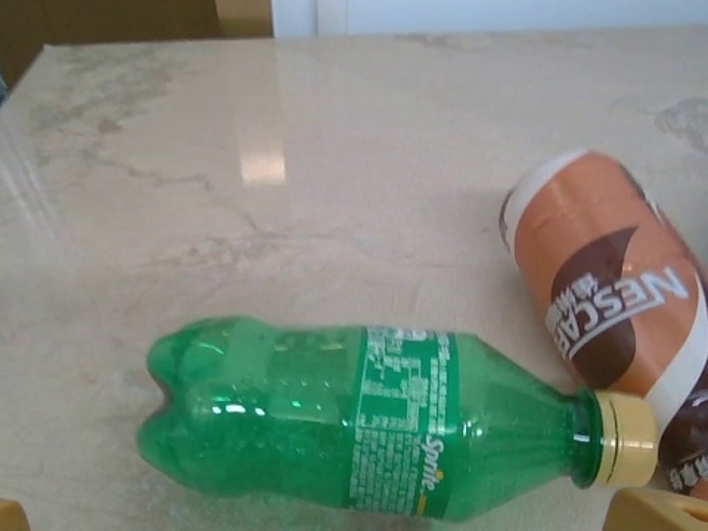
how wide the green Sprite bottle at pixel x=372, y=424 is? Report lengths in mm.
56 mm
Which of the brown Nescafe bottle at pixel x=637, y=359 or the green Sprite bottle at pixel x=372, y=424 is the shorter distance from the camera?
the green Sprite bottle
Need the green Sprite bottle at pixel x=372, y=424's length. Report lengths in mm.
151 mm
How far off is the green Sprite bottle at pixel x=372, y=424 from the brown Nescafe bottle at pixel x=637, y=359? Report lengths in mm.
99 mm
